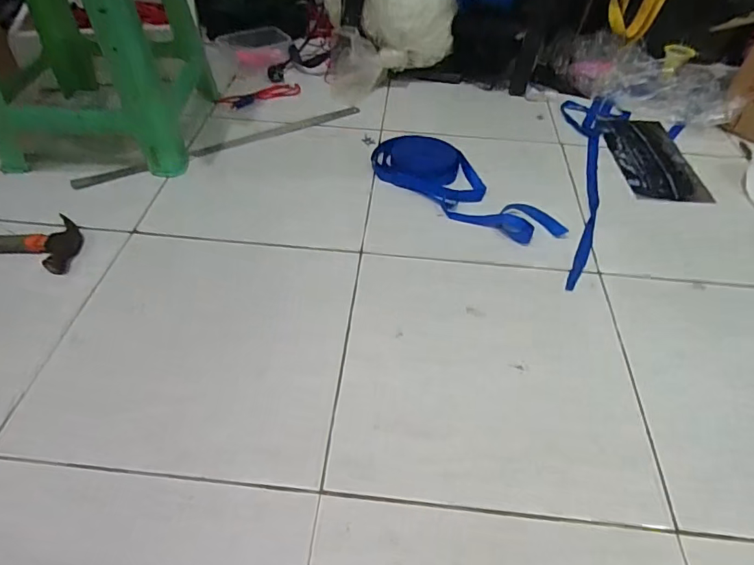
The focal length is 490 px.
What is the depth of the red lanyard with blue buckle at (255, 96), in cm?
119.3
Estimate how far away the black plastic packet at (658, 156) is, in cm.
105.5
